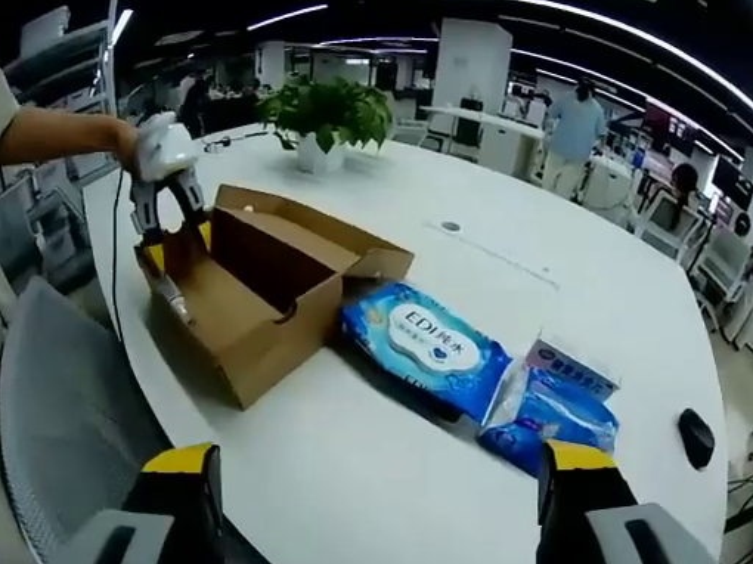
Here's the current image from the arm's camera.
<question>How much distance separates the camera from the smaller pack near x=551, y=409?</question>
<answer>About 250 mm</answer>
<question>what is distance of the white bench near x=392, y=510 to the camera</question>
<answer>About 231 mm</answer>
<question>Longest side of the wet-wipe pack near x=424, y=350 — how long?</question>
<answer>About 187 mm</answer>
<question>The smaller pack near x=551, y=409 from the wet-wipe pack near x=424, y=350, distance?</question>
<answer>About 142 mm</answer>
